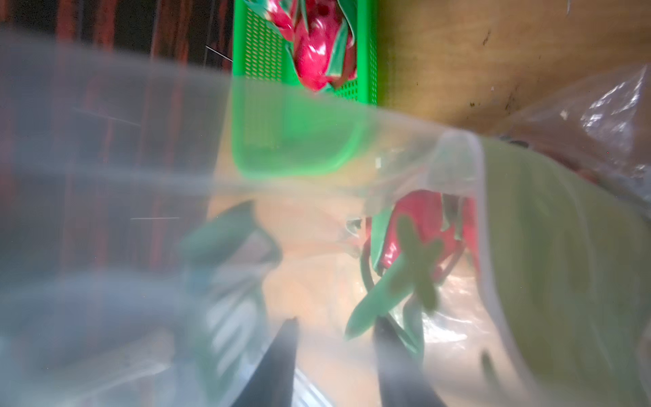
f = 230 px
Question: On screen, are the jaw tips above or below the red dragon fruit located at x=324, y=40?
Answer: The jaw tips appear below the red dragon fruit located at x=324, y=40 in the photo.

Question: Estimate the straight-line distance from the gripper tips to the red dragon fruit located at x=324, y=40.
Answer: Estimated at 29.7 cm.

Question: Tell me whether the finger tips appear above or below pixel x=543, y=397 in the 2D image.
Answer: The finger tips appear above pixel x=543, y=397 in the 2D image.

